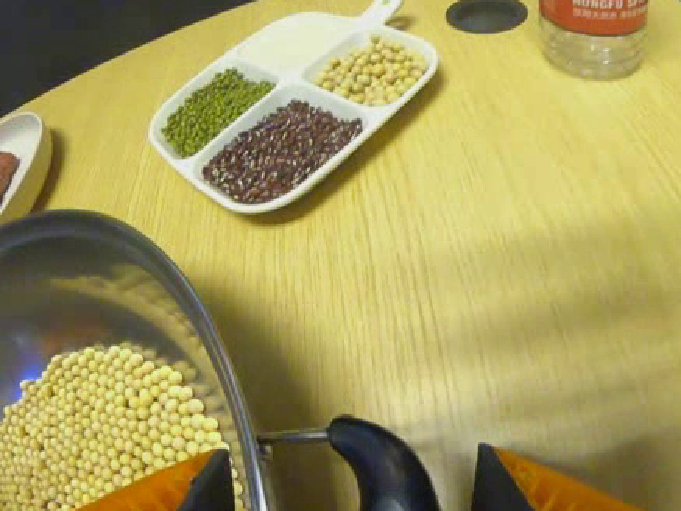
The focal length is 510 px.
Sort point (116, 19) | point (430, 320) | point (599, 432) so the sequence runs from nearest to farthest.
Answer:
point (599, 432) → point (430, 320) → point (116, 19)

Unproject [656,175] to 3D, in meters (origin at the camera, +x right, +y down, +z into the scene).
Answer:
(0.145, -0.042, 0.193)

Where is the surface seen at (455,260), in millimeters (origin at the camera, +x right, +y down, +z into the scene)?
(48, 3, 204)

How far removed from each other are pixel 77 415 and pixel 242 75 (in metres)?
0.267

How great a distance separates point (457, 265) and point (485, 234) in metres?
0.021

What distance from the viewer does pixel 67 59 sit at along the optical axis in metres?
0.456

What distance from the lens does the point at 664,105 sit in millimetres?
212

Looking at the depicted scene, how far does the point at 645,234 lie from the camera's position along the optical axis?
18.1cm

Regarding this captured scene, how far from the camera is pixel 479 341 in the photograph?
18.1 cm

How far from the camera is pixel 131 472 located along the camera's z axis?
189 mm

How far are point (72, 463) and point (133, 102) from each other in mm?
331

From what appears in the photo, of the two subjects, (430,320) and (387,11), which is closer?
(430,320)

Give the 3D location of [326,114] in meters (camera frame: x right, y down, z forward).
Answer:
(-0.008, -0.090, 0.272)

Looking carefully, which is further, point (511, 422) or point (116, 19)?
point (116, 19)

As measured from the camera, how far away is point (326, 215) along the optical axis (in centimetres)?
24.2

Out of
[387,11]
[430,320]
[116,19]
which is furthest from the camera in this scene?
[116,19]

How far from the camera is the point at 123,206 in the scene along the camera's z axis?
1.003 ft

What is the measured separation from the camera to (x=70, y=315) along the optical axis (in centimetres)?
22.7

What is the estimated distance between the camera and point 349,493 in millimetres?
163

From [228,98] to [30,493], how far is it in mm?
298

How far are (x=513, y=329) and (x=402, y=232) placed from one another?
7.1 centimetres

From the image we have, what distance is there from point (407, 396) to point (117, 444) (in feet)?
0.442

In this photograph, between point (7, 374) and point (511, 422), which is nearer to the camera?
point (511, 422)
